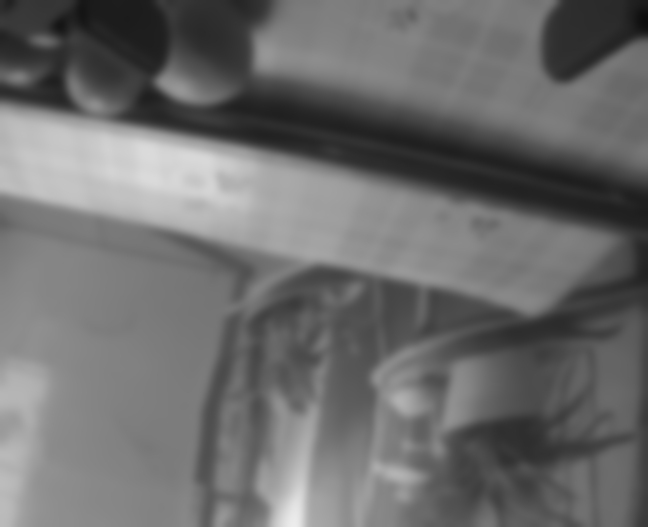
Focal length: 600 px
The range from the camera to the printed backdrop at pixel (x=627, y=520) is 18.3 inches.
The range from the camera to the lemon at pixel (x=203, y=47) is 10.3 inches.
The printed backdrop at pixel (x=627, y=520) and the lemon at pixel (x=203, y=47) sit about 20.2 inches from each other.
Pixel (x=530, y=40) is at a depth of 11.2 inches.
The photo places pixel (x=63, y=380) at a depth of 51.7 inches.
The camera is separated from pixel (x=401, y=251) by 18.7 inches.
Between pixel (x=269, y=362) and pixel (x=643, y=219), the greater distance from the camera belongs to pixel (x=269, y=362).
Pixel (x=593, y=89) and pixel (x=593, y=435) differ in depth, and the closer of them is pixel (x=593, y=89).
